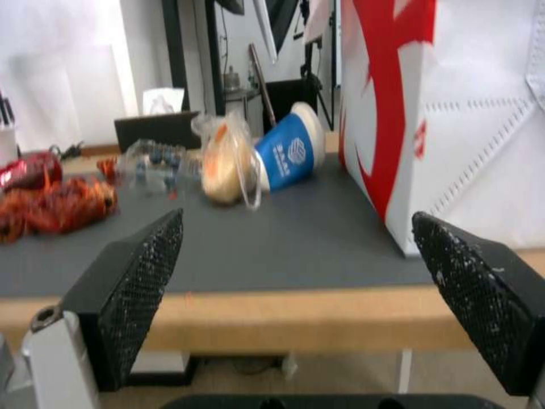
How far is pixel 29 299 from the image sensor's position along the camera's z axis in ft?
0.803

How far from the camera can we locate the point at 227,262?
260 mm

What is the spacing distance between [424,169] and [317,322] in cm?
12.3

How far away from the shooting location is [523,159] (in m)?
0.214

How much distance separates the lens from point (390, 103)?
0.794 ft

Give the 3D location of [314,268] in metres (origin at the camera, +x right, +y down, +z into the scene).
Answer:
(0.036, 0.041, 0.235)

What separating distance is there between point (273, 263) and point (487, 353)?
0.180 m

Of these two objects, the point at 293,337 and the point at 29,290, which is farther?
the point at 29,290

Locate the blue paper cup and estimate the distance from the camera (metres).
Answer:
[287, 151], 0.423 metres

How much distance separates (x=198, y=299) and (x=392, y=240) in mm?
180

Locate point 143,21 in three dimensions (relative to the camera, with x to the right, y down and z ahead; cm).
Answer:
(-41.8, -44.3, 88.0)

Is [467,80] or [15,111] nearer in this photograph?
[467,80]

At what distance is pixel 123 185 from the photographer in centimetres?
51.2

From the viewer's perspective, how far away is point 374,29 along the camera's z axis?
0.257m

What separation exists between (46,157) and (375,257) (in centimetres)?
60.4

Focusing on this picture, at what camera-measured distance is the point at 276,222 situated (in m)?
0.320

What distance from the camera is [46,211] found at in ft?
1.170
